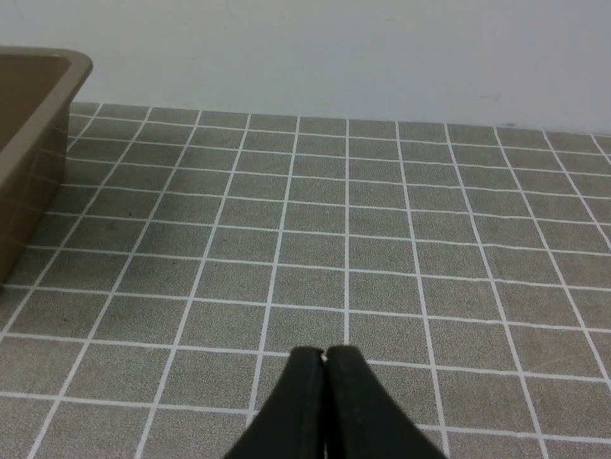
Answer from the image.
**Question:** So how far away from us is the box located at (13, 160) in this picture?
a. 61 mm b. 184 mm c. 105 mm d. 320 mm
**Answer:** d.

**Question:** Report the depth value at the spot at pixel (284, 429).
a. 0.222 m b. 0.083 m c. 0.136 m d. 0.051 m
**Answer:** b.

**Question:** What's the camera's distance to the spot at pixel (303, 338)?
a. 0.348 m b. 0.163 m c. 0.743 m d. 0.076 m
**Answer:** a.

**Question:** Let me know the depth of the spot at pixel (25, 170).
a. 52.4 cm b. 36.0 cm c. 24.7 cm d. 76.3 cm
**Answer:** b.

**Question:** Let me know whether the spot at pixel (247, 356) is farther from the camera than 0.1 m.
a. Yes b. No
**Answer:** a.

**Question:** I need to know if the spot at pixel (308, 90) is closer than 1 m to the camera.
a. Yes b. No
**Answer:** a.

